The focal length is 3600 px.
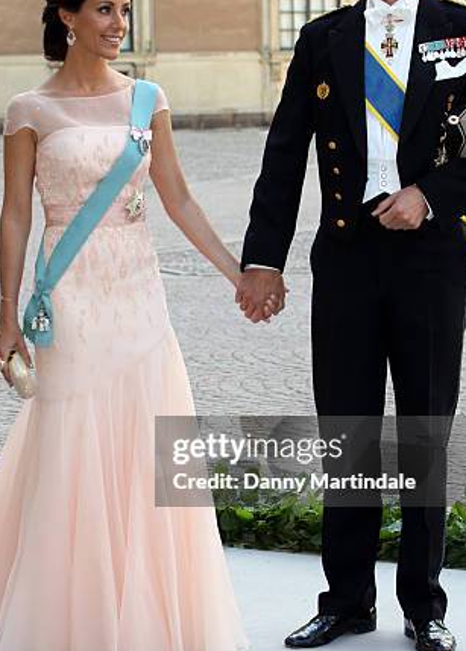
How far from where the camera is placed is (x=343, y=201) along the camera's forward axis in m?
9.42

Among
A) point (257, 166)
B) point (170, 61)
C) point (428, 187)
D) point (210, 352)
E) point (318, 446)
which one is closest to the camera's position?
point (428, 187)

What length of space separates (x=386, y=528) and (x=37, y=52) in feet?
182

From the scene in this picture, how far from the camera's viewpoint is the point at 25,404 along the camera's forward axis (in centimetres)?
979

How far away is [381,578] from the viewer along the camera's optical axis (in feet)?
36.6

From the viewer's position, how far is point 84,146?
9606 millimetres

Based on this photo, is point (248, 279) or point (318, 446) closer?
point (248, 279)

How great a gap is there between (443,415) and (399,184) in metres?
0.64

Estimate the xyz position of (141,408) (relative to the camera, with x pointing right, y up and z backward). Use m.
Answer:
(-0.24, -0.22, -9.60)

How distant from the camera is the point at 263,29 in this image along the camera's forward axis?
69018 millimetres

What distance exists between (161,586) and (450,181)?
4.26 feet

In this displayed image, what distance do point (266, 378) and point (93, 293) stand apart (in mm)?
8685

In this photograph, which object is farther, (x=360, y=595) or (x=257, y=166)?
(x=257, y=166)

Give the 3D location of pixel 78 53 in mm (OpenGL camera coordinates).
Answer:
(-417, 731, -9697)

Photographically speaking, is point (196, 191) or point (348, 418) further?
point (196, 191)

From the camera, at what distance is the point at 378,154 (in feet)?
30.9

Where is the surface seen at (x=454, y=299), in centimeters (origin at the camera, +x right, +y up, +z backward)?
(58, 7, -945)

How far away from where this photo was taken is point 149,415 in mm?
9603

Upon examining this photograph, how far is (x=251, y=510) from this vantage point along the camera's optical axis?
39.8 feet

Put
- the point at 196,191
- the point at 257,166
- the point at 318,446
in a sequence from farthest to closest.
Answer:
the point at 257,166, the point at 196,191, the point at 318,446

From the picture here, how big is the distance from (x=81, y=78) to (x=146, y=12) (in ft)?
190

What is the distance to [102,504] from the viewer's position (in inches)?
370

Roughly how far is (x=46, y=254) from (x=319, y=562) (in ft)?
7.38
